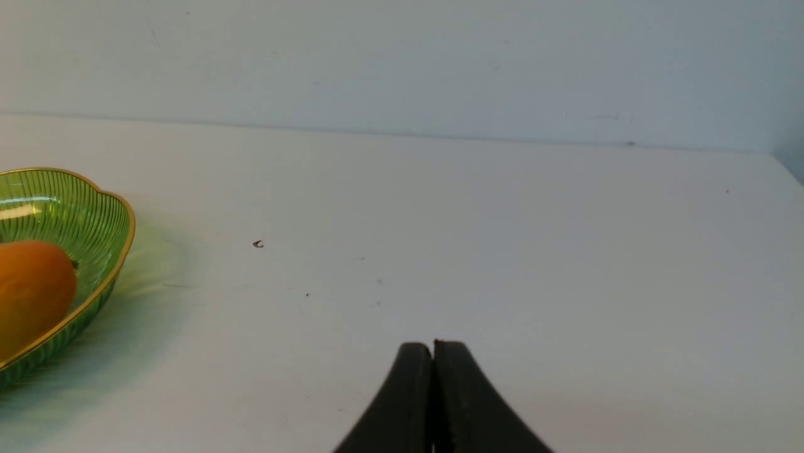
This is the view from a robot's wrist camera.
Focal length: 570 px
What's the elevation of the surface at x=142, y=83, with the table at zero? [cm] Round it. 4 cm.
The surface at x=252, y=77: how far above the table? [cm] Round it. 5 cm.
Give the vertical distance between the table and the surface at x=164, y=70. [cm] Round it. 5 cm.
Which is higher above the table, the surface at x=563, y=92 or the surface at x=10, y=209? The surface at x=563, y=92.
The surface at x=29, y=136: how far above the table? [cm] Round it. 0 cm.
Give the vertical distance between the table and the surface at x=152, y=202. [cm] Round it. 0 cm.
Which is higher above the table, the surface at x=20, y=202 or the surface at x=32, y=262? The surface at x=32, y=262.
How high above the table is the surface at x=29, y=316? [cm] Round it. 3 cm.
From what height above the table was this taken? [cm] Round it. 24 cm.
